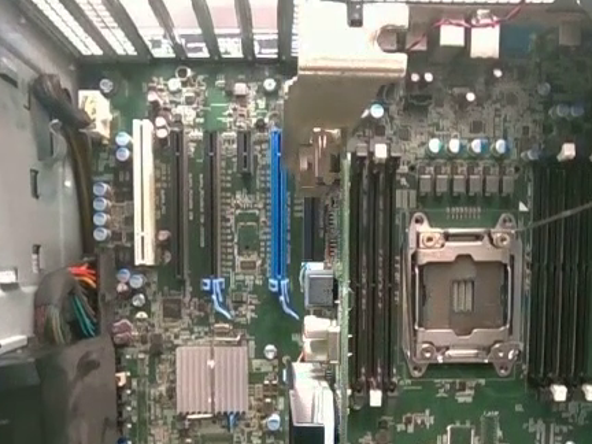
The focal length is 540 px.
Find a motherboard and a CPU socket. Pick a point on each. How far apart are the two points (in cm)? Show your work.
Motherboard: pixel (457, 239), depth ≈ 33.6 cm
CPU socket: pixel (462, 273), depth ≈ 33.8 cm
Gap across the image ≈ 2.2 cm
Depth gap = 33.8 − 33.6 = 0.2 cm
Straight-line distance = √(gap across the image² + depth gap²) = √(2.2² + 0.2²) = 2.2 cm
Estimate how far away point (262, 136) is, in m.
0.332
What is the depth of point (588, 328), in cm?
34.0
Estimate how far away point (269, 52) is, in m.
0.317
